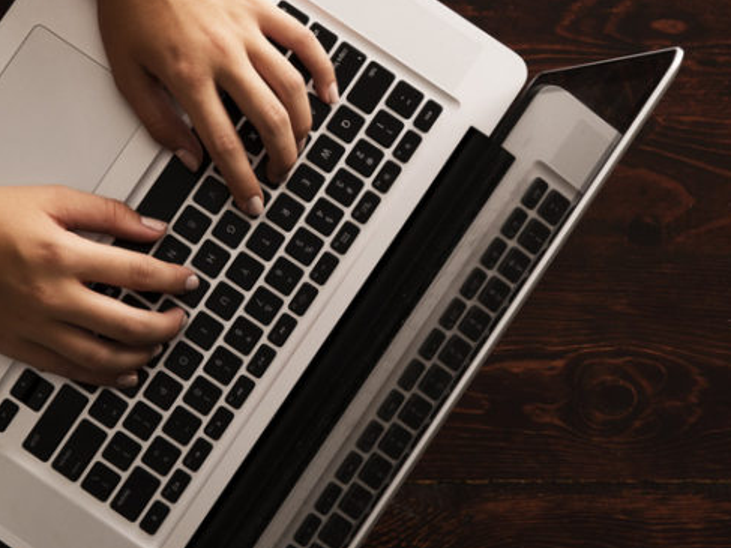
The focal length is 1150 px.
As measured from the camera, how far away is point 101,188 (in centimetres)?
80

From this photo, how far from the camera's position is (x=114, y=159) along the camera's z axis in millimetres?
801

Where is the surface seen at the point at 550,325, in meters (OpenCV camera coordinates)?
(0.15, 0.04, 0.92)

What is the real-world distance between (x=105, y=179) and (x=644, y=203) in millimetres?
424

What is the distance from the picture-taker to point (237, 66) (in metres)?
0.78

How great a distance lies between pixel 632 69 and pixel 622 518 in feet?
1.27

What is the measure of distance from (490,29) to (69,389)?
1.39 ft

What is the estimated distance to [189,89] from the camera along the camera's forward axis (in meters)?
0.78

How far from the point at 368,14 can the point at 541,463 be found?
1.25ft

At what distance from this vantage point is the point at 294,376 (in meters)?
0.79

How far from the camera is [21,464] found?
79 centimetres

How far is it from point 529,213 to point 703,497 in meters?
0.33

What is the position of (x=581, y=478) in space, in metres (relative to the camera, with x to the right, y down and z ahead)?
(0.17, 0.16, 0.93)

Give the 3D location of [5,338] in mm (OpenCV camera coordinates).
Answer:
(-245, 43, 779)

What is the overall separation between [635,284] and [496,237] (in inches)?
8.7

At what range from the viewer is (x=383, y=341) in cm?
78

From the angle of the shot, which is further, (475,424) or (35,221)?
(475,424)

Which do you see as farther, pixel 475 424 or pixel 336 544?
pixel 475 424

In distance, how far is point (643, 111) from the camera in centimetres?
67

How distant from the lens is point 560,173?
74 cm
